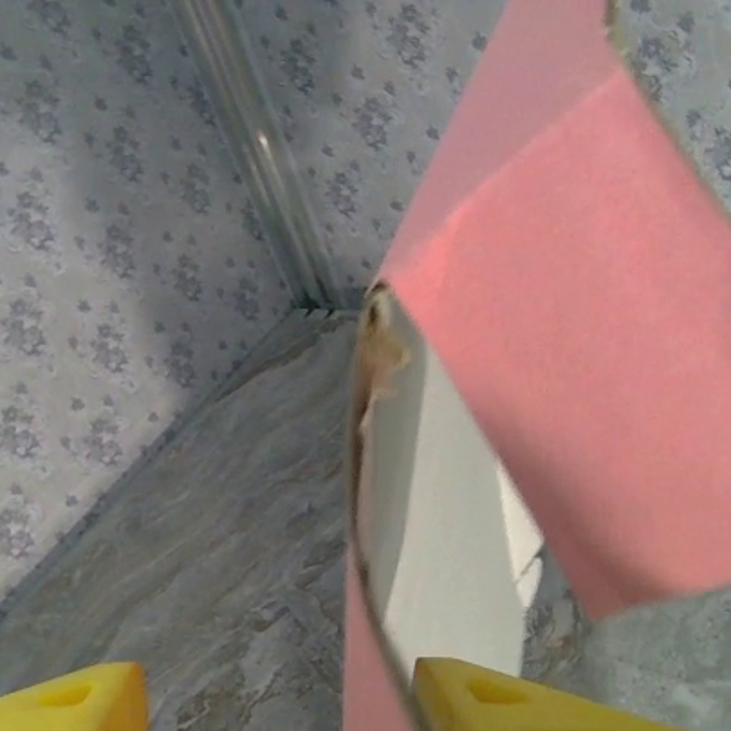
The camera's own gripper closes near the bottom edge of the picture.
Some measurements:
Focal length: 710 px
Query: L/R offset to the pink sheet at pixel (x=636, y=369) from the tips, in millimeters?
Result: Right 26 millimeters
